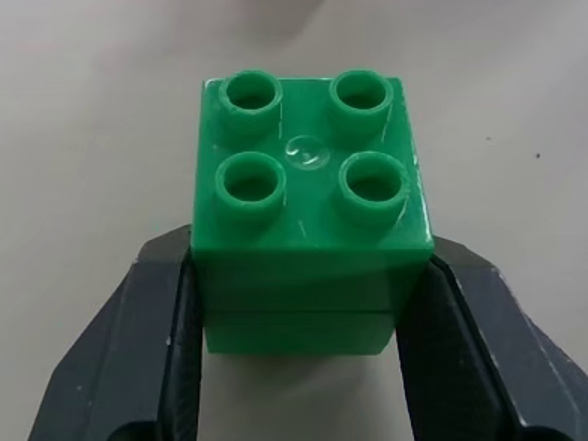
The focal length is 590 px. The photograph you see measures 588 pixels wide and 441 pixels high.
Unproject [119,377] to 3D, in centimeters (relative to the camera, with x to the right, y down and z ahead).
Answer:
(-1.8, 1.6, 6.0)

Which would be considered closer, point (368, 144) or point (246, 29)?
point (368, 144)

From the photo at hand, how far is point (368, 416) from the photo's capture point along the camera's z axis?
97 mm

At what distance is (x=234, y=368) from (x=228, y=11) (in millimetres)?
93

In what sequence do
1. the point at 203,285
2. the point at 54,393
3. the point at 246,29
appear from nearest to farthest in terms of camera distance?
the point at 54,393, the point at 203,285, the point at 246,29

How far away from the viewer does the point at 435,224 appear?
0.384 ft

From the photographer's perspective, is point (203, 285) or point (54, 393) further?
point (203, 285)

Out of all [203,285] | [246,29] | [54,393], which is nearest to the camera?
[54,393]

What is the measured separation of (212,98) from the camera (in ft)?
0.285

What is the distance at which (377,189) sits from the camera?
0.259 ft

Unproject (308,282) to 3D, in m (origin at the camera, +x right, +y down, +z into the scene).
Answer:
(0.002, 0.008, 0.080)

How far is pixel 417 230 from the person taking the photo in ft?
0.247

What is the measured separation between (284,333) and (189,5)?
0.320ft

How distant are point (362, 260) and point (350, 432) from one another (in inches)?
1.39

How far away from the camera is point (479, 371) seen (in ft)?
0.208

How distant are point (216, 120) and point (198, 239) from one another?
0.020m

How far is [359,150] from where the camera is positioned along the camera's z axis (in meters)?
0.083

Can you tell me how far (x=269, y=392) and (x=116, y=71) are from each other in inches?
3.32

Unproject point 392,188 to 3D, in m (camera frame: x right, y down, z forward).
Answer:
(0.013, -0.004, 0.077)

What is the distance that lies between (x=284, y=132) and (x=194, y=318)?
29 millimetres

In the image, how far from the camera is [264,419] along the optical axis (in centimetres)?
9.7

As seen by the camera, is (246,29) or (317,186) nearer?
(317,186)

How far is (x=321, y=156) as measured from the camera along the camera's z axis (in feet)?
0.270
